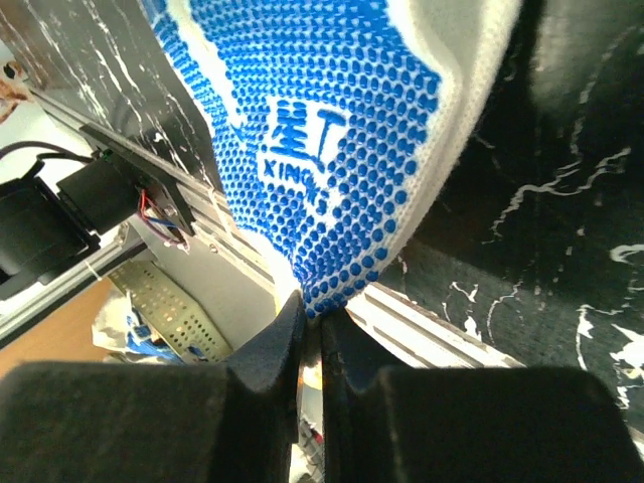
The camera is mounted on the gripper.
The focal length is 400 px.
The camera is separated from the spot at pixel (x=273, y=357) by 8.2 cm.
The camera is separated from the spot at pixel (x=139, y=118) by 29.0 cm.
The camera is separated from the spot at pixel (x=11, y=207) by 31.5 cm.
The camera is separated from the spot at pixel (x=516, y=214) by 10.7 cm.
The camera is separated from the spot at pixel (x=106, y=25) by 22.5 cm.
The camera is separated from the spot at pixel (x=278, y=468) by 6.0 cm.
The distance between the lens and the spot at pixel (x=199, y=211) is 33.6 cm.
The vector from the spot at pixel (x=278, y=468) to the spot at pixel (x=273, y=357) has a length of 2.5 cm.
